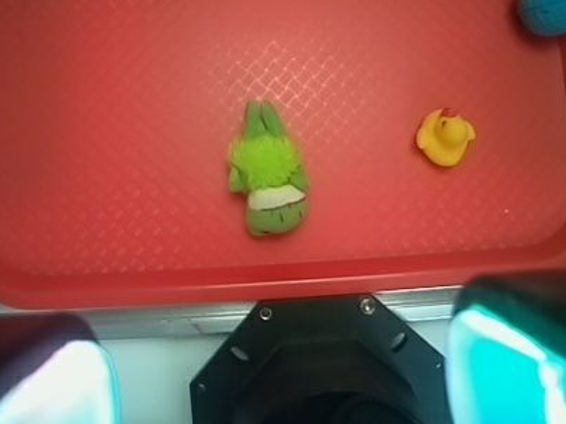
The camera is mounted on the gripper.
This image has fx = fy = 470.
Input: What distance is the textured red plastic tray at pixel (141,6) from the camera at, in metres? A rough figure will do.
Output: About 0.28 m from the camera.
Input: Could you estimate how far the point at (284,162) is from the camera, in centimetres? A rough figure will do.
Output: Roughly 27 cm from the viewpoint.
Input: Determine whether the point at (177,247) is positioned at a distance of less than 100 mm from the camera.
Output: No.
